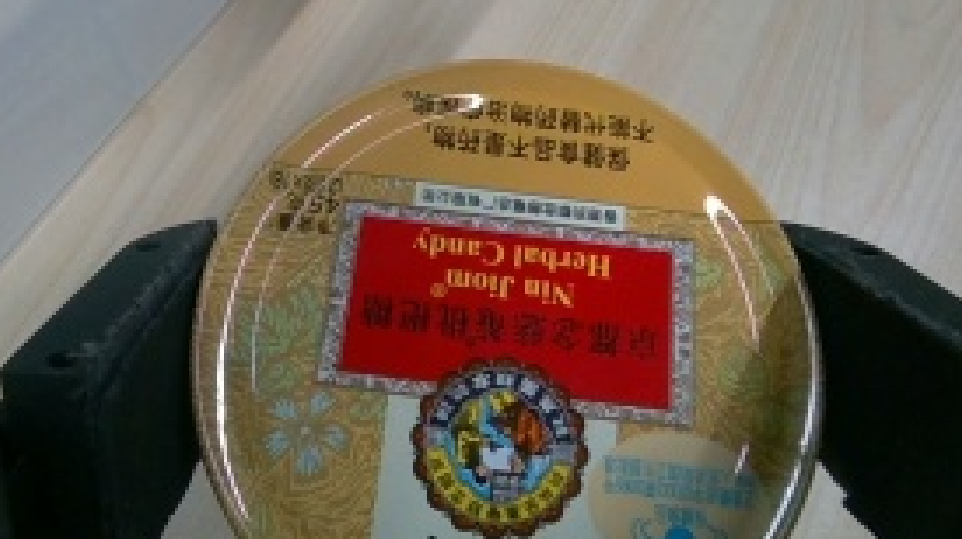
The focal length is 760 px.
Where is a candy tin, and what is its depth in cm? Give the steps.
Position in the image: (505, 348)
Edges: (197, 351), (816, 351)
Apparent size = 816 - 197 = 619 px
True size ~ 6.3 cm
Distance = focal length * true size / apparent size = 760 * 6.3 / 619 = 7.7 cm
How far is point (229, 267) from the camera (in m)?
0.079
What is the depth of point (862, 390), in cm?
8.0
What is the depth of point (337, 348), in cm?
7.6
